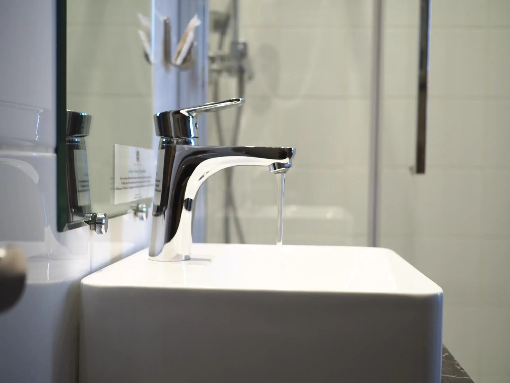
Looking at this picture, how long is the faucet lever handle?
A. 0.093 m
B. 0.045 m
A. 0.093 m
What's the biggest dimension of the chrome faucet near [193, 173]?
A. 0.315 m
B. 0.183 m
B. 0.183 m
Can you estimate how far the faucet lever handle near [187, 119] is from the chrome faucet near [193, 173]?
A. 0.034 m
B. 0.087 m
C. 0.021 m
D. 0.055 m
D. 0.055 m
Distance of the faucet lever handle from the lens?
A. 0.699 m
B. 0.362 m
A. 0.699 m
